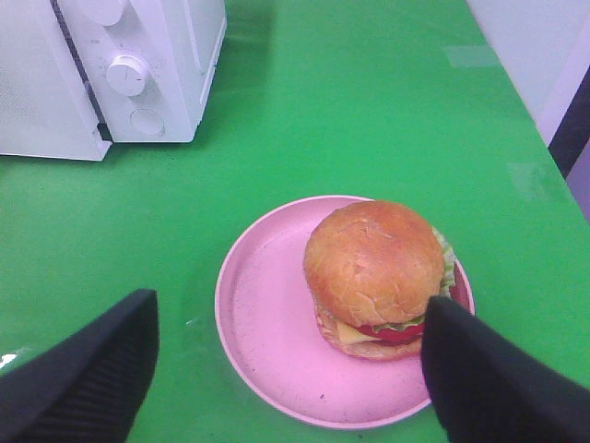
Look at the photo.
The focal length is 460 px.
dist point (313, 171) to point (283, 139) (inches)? 2.6 in
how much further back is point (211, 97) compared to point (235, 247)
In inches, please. 8.4 in
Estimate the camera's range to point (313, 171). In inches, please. 20.2 in
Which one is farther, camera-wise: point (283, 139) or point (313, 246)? point (283, 139)
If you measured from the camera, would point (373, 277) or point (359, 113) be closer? point (373, 277)
